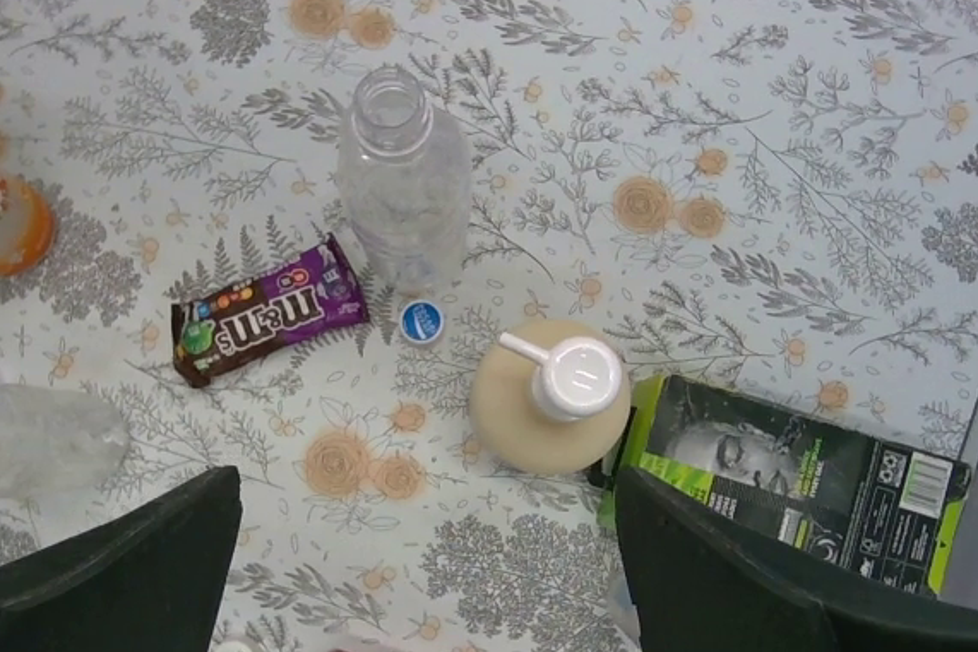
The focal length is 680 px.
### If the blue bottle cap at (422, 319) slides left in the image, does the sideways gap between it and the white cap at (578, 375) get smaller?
no

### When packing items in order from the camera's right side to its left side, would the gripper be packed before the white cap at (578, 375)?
no

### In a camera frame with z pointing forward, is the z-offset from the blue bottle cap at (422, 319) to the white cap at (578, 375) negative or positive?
negative

